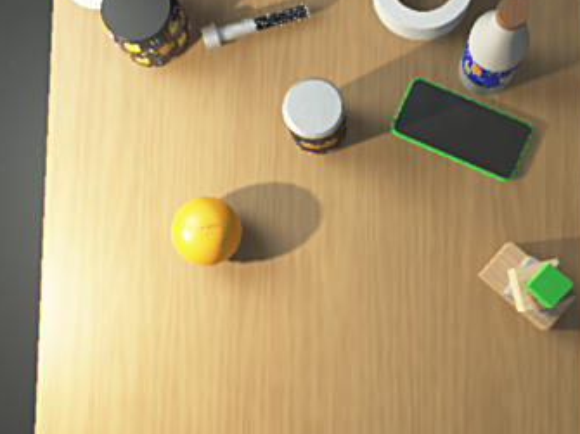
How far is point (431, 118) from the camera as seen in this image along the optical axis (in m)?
1.17

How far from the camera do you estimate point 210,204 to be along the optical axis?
112.1cm

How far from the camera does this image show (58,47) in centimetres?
122.0

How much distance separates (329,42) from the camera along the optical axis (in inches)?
47.04

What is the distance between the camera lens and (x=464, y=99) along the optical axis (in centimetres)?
116.8

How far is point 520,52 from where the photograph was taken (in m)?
1.03

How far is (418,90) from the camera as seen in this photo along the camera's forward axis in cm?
117.3

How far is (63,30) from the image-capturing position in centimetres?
122.1

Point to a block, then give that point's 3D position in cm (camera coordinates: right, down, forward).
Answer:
(547, 286), at (24.7, 6.6, 96.8)
